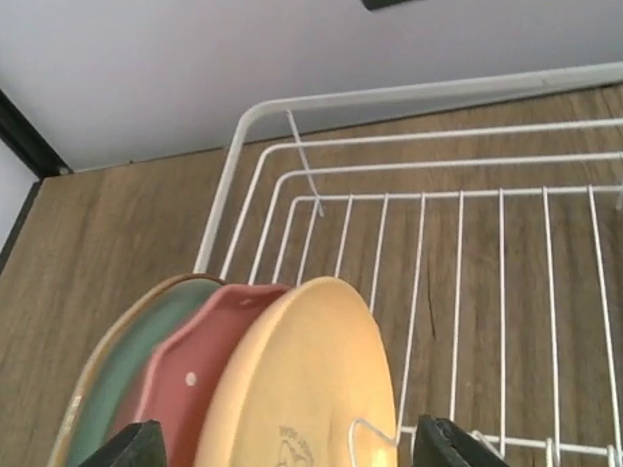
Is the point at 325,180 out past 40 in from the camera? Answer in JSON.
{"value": false}

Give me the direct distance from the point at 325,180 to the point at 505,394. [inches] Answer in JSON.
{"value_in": 9.9}

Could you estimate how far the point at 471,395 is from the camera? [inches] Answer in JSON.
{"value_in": 14.0}

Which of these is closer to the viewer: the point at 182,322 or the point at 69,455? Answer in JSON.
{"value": "point at 69,455"}

